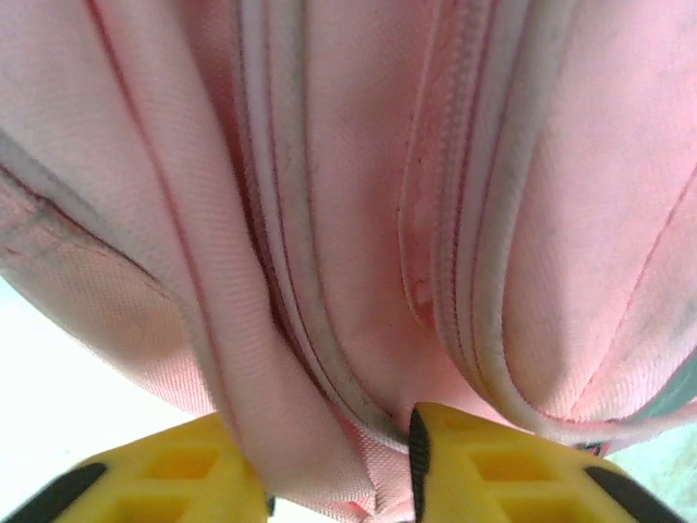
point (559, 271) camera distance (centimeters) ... 7.8
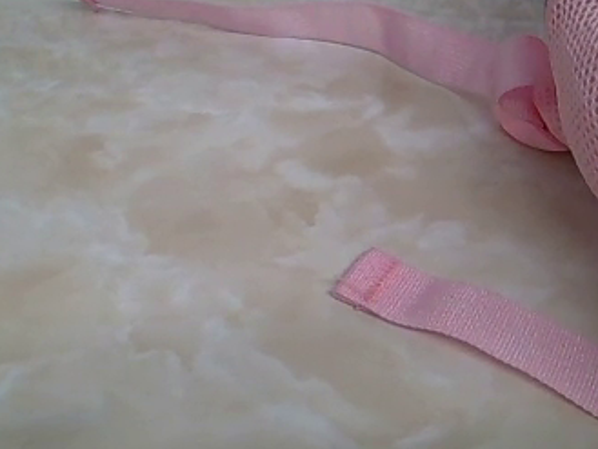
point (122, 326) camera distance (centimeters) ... 22.2
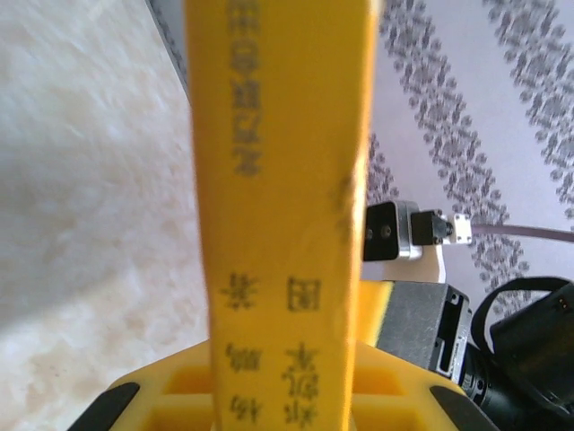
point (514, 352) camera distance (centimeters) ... 21.5
